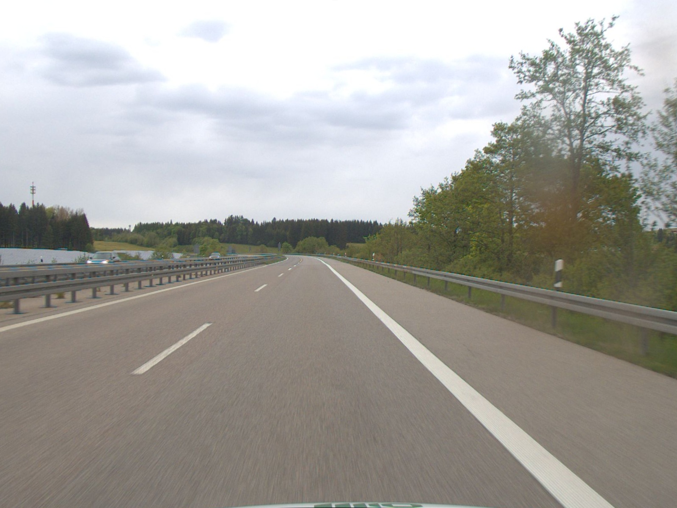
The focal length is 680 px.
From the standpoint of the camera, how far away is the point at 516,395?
7.50m

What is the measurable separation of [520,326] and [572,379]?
6399 mm

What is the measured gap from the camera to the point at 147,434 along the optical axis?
5751 millimetres

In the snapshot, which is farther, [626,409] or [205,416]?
[626,409]

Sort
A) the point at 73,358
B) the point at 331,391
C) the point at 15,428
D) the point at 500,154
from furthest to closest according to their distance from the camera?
the point at 500,154 → the point at 73,358 → the point at 331,391 → the point at 15,428

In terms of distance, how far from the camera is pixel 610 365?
9782 millimetres

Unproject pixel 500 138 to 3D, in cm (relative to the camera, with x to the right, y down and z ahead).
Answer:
(957, -651, 4040)

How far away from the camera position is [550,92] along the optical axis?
1220 inches

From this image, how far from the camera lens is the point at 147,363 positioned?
940 centimetres

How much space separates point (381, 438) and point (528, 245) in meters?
36.4

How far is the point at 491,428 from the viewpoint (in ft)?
19.8

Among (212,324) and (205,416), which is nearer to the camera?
(205,416)

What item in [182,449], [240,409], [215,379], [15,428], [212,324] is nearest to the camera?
[182,449]

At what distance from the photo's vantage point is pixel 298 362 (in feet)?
31.6

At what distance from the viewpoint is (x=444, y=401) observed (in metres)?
7.20

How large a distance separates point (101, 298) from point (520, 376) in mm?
17114

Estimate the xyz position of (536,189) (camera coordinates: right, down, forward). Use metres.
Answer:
(10.00, -3.11, 34.59)

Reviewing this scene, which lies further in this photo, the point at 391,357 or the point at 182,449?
the point at 391,357

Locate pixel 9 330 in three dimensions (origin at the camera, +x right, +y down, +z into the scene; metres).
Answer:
(-6.22, 1.39, 12.88)

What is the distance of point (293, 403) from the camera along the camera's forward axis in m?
7.04

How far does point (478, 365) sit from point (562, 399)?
87.3 inches

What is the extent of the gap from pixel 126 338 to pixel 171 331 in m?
1.32

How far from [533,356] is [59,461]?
739 cm
